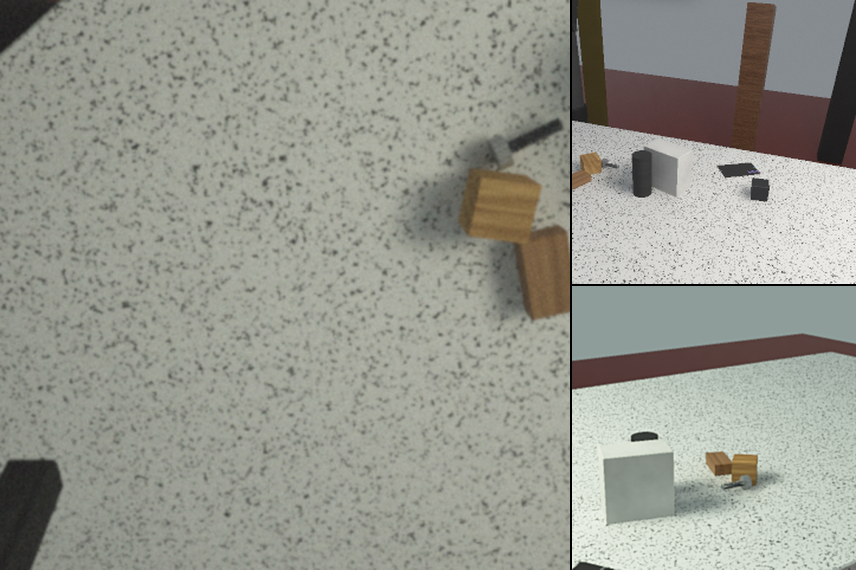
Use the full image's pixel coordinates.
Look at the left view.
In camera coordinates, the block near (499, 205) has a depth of 33.8 cm.
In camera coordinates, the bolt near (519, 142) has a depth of 34.6 cm.
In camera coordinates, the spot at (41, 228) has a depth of 39.9 cm.
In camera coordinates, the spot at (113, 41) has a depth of 35.6 cm.
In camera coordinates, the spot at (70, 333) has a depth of 42.3 cm.
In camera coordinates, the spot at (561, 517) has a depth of 44.3 cm.
